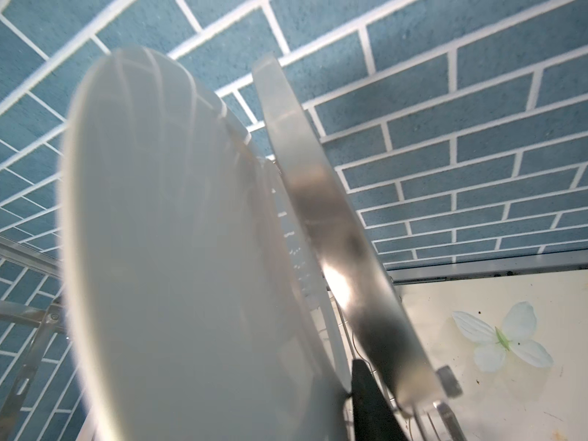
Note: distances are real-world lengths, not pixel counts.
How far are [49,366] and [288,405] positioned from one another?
0.85 metres

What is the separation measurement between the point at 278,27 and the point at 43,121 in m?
0.31

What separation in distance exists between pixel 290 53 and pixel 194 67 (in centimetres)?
9.1

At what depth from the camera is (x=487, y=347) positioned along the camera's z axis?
0.33m

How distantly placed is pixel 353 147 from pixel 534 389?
36.9 centimetres

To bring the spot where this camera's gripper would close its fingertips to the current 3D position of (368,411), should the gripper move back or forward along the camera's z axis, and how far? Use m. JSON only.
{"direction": "back", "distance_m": 0.027}

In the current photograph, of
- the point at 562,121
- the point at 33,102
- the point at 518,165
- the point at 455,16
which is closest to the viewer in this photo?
the point at 455,16

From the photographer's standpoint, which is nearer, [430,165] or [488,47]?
[488,47]

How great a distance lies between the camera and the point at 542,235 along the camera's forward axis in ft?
1.11

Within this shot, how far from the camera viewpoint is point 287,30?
0.668 feet

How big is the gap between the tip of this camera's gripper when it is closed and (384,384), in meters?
0.04

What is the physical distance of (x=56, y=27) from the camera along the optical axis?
0.23 meters

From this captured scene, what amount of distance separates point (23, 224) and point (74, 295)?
0.70m

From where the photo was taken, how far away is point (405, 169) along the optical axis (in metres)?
0.29

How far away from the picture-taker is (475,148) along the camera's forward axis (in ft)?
0.83

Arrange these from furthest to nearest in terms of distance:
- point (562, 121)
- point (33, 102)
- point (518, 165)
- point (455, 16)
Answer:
1. point (33, 102)
2. point (518, 165)
3. point (562, 121)
4. point (455, 16)

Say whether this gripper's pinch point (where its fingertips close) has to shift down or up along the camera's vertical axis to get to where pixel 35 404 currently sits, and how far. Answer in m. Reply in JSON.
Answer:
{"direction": "down", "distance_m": 0.336}

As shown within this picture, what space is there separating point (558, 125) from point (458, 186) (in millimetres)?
101

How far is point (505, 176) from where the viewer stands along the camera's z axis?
0.27m

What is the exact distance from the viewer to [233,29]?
210 millimetres

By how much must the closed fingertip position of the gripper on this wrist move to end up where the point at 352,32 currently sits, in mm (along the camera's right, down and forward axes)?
(38, -192, 103)

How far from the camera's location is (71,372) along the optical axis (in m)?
0.66

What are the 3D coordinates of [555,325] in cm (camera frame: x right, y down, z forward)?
(36.3, 13.5, 30.8)

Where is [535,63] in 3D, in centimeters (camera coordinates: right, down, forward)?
(19.8, -12.0, 18.9)

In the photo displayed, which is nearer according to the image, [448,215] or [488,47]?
[488,47]

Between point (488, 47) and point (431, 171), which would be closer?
point (488, 47)

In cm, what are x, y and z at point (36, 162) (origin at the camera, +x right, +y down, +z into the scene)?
(-35.7, -7.5, 38.1)
